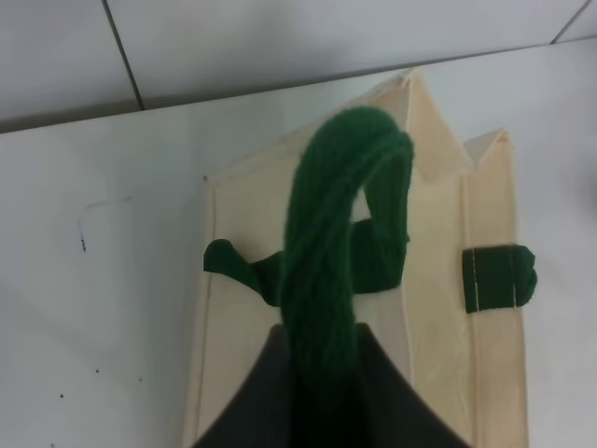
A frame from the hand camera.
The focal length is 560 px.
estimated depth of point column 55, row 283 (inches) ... 18.3
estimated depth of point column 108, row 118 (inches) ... 19.8
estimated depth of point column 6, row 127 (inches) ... 20.5
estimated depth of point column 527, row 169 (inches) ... 21.0
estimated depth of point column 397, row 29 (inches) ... 19.4
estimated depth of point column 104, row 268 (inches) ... 18.6
